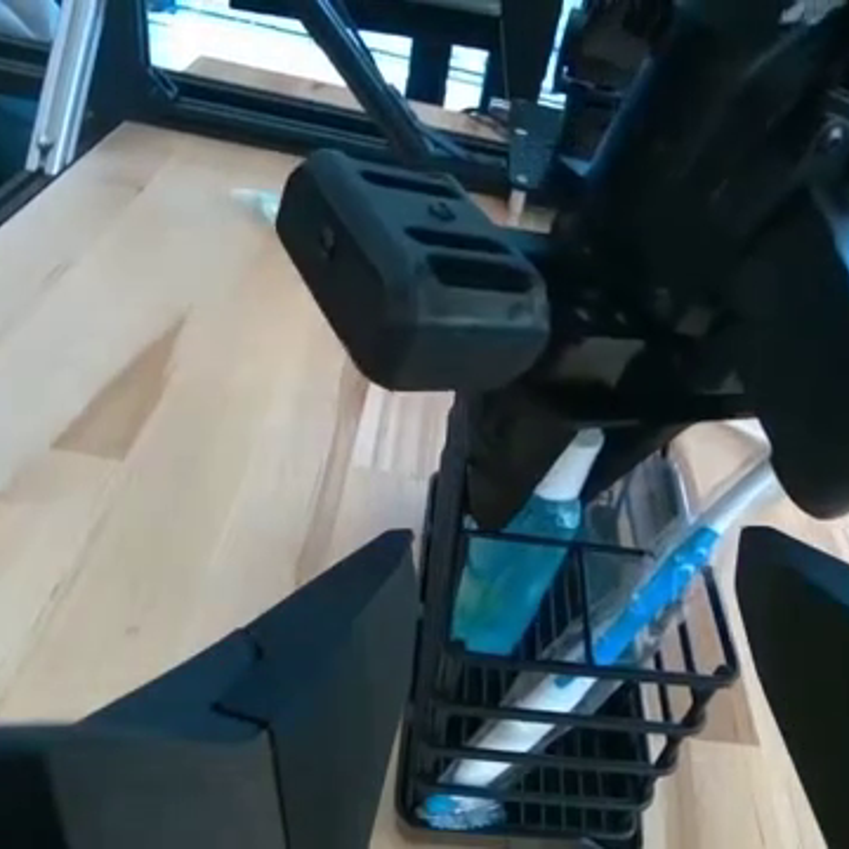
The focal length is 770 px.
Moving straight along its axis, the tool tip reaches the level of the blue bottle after 0.10 metres.
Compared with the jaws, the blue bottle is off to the left.
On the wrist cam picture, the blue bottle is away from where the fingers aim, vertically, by 0.07 metres down.
